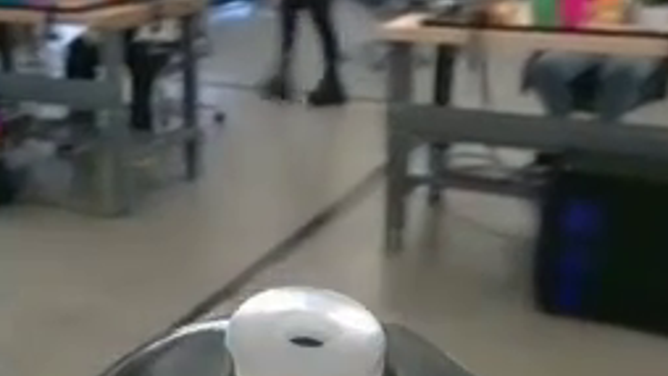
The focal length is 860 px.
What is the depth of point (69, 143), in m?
3.731
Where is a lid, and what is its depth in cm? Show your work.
Position in the image: (303, 353)
Edges: (225, 343), (385, 359)
Span in the image = √((385 − 225)² + (359 − 343)²) = 161 px
True span ≈ 1.8 cm
Depth = focal length × true span / span in the image = 860 × 1.8 / 161 = 9.6 cm
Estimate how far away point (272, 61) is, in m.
6.104
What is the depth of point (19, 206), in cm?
377.4
